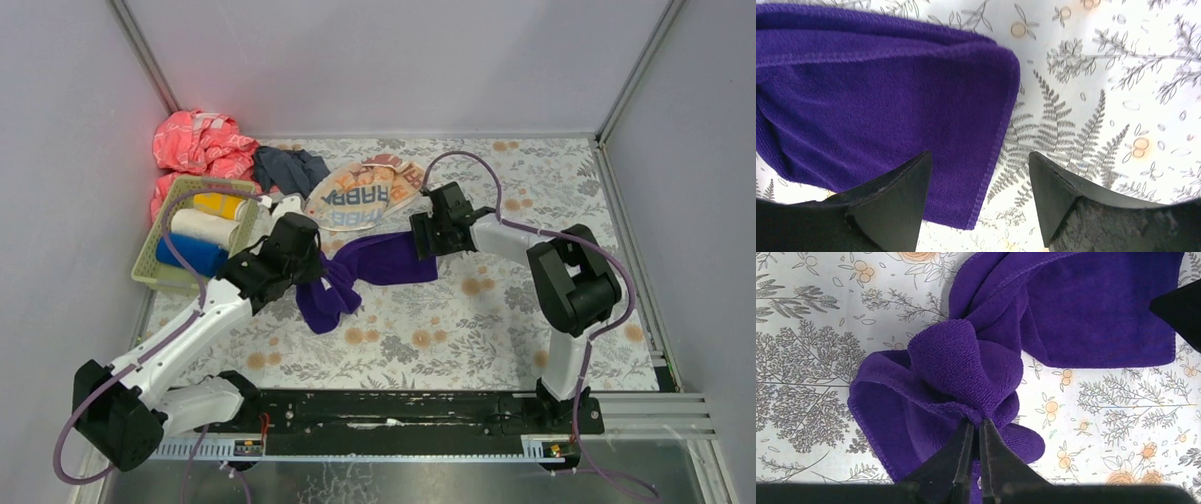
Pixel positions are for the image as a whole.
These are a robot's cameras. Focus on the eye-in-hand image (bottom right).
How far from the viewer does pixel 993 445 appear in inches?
4.19

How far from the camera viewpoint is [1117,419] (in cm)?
34.0

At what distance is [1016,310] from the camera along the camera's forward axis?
0.896 ft

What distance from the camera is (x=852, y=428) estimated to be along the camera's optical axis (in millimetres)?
275

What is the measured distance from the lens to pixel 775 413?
25.9cm

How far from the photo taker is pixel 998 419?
0.156m

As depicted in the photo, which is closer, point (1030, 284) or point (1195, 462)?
point (1030, 284)

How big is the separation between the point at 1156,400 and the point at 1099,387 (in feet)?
0.247

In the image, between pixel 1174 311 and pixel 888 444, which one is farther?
pixel 1174 311

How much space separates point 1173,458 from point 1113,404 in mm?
109

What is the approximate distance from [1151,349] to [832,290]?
30.9 cm

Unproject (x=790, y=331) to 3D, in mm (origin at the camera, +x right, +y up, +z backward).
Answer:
(-149, 37, -257)

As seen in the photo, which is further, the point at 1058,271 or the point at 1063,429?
the point at 1063,429

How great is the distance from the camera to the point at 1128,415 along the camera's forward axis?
13.51 inches

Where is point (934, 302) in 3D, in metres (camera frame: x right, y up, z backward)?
(-0.038, 0.066, -0.282)

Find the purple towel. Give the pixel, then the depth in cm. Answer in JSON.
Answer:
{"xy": [1083, 311], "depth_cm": 31.3}

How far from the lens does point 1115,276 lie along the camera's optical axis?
318 mm

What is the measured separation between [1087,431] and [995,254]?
19.6 cm
